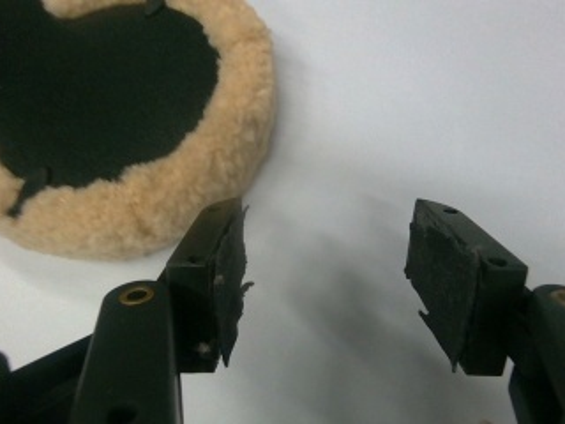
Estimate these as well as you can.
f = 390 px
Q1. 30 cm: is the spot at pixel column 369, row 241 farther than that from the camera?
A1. No

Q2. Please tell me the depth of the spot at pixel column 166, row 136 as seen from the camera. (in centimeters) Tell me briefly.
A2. Approximately 13.2 cm.

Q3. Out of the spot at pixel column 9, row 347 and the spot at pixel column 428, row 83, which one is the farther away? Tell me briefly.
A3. Probably the spot at pixel column 428, row 83.

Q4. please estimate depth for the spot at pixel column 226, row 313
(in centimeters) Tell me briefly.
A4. Its depth is about 8.0 cm.

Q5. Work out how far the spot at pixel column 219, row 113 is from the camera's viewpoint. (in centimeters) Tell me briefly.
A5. I'd estimate 13.1 cm.

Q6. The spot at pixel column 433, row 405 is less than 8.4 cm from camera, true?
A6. No

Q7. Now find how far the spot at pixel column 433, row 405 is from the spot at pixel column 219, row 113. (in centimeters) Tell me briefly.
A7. About 11.5 cm, straight-line.

